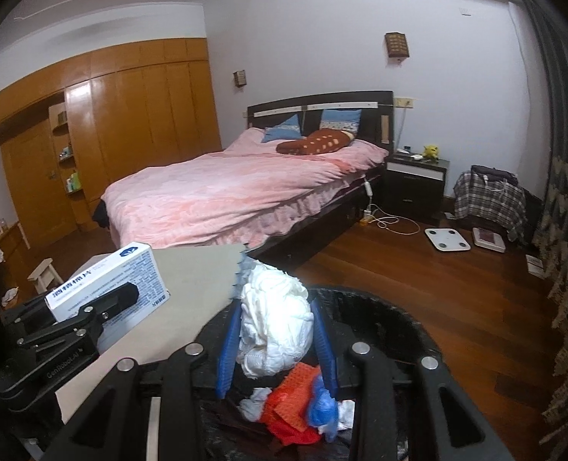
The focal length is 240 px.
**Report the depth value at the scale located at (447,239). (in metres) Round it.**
Depth: 1.36m.

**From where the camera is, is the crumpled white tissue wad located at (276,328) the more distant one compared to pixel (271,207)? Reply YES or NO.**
NO

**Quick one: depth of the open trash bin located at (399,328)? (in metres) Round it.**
That's 0.31m.

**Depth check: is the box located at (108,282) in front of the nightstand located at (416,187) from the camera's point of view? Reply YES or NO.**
YES

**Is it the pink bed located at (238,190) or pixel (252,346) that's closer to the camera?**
Pixel (252,346) is nearer the lens.

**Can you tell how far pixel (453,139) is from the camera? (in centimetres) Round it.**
I'd estimate 147cm.

